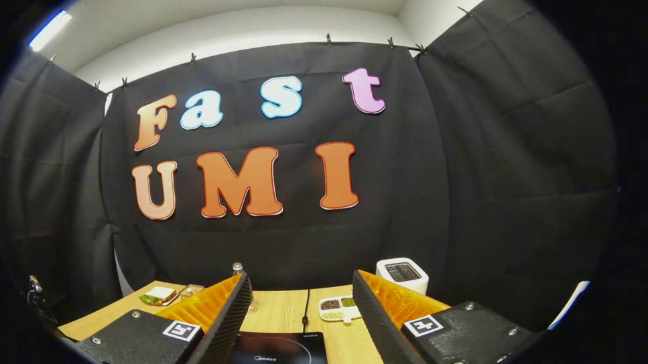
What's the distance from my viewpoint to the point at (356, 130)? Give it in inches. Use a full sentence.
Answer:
Seen from the camera, the point at (356, 130) lies at a depth of 35.3in.
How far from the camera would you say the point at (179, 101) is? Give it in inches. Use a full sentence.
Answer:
The point at (179, 101) has a depth from the camera of 31.9in.
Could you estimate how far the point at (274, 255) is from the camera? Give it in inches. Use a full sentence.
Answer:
The camera's distance to the point at (274, 255) comes out to 32.2in.
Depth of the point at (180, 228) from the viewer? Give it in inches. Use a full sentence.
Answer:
The camera's distance to the point at (180, 228) comes out to 30.7in.
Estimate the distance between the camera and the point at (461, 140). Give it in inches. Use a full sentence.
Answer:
The point at (461, 140) lies at roughly 34.4in from the camera.
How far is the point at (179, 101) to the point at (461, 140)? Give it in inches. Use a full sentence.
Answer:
As the crow flies, the point at (179, 101) to the point at (461, 140) is 55.1in.
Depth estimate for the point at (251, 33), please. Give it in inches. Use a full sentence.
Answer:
The depth at the point at (251, 33) is 39.1in.
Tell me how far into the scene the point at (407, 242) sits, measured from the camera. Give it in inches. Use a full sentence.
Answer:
From the lens, the point at (407, 242) is about 34.6in away.
